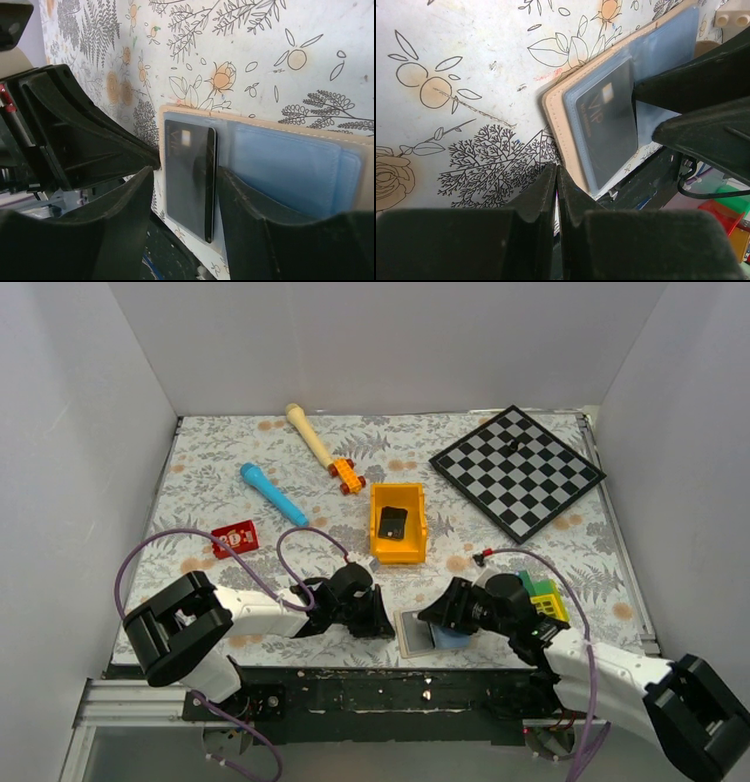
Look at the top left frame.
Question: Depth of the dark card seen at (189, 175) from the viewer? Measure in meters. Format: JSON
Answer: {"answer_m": 0.171}

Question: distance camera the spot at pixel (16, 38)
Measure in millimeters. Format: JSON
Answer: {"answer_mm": 175}

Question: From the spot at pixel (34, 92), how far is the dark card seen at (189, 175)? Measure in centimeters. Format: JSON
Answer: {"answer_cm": 12.4}

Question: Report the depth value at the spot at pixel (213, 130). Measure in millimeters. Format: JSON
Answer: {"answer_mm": 146}

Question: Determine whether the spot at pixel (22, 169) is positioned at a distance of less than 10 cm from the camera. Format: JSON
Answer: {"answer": false}

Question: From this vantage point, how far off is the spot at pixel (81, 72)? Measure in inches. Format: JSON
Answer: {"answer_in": 14.9}

